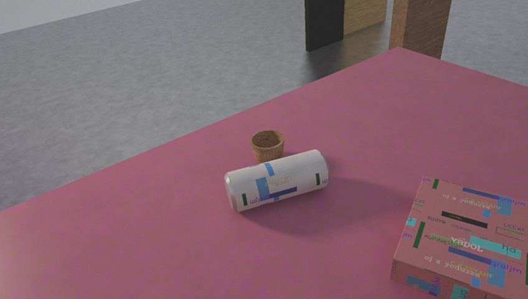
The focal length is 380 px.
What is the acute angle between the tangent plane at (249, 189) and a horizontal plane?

54°

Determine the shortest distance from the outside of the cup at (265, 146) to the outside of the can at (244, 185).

3.2 centimetres

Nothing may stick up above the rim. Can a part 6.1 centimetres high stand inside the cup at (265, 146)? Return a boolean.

False

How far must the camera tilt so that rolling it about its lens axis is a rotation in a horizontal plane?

54°

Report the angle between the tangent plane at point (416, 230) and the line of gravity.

90°

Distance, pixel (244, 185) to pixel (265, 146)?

14.1 centimetres

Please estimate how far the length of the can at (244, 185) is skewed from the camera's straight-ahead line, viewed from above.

76°

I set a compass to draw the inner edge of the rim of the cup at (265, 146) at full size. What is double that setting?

4.6 centimetres

